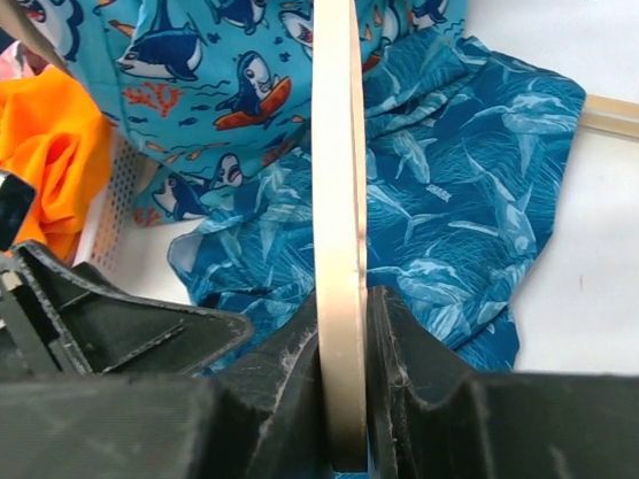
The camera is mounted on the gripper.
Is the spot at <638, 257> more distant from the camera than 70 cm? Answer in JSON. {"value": false}
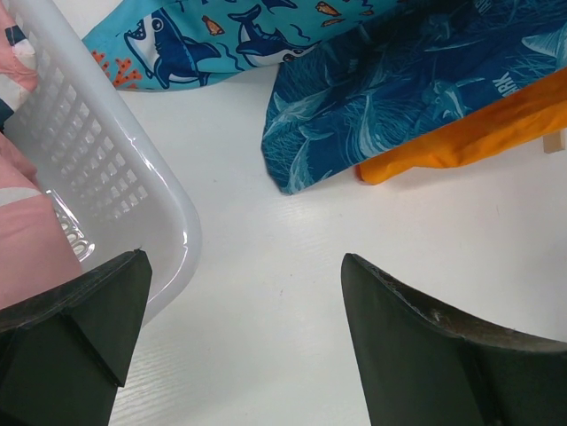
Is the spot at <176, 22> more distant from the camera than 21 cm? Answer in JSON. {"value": true}
